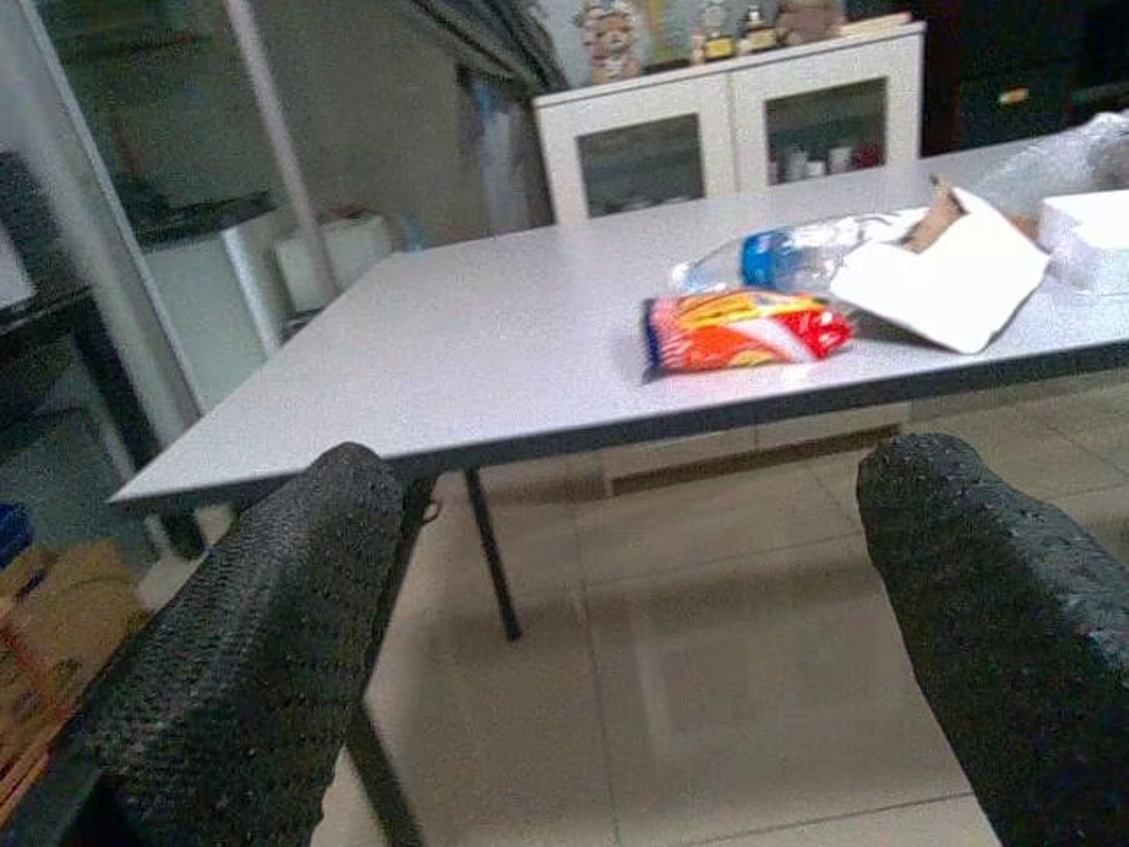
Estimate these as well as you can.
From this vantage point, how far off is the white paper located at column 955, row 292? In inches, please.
17.2in
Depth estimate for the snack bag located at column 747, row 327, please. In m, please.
0.437m
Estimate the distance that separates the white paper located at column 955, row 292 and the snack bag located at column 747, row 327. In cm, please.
13.0cm
